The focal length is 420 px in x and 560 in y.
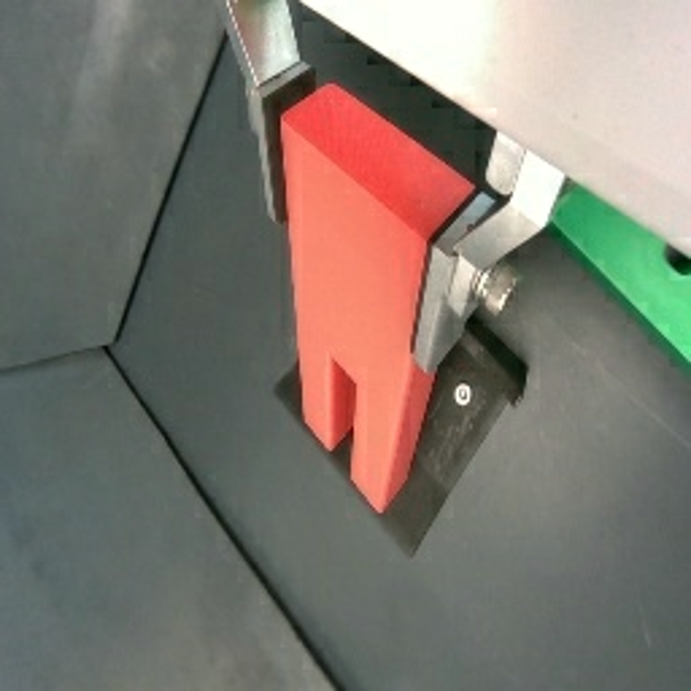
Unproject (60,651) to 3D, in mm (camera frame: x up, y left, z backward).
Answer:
(-171, 206, -311)

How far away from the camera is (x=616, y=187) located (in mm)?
65

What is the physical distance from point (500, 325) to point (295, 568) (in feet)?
0.685

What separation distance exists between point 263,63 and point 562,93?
9.9cm

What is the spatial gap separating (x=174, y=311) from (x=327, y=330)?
9.27 inches

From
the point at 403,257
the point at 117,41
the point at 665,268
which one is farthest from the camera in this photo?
the point at 117,41

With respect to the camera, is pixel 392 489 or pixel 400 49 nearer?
pixel 400 49

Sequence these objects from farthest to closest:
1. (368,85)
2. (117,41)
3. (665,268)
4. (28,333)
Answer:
(28,333) > (117,41) > (368,85) > (665,268)

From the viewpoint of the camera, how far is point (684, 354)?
0.586 ft

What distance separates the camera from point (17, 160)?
1.075 feet

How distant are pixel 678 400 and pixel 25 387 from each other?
1.639ft

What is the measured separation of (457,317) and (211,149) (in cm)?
28.1

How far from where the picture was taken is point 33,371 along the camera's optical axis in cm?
39.5

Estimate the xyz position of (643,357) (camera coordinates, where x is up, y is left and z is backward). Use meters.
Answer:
(-0.005, -0.165, -0.225)

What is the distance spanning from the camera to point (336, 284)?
0.160 meters

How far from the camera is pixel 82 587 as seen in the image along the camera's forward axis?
327 millimetres

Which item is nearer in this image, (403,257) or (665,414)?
(403,257)

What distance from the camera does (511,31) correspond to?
67mm

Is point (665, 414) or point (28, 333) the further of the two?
point (28, 333)

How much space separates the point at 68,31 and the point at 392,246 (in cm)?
31.5

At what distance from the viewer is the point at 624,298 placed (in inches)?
7.48

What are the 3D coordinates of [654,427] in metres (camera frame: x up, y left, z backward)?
(-0.033, -0.171, -0.225)

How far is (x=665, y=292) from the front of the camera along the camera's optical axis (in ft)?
0.588
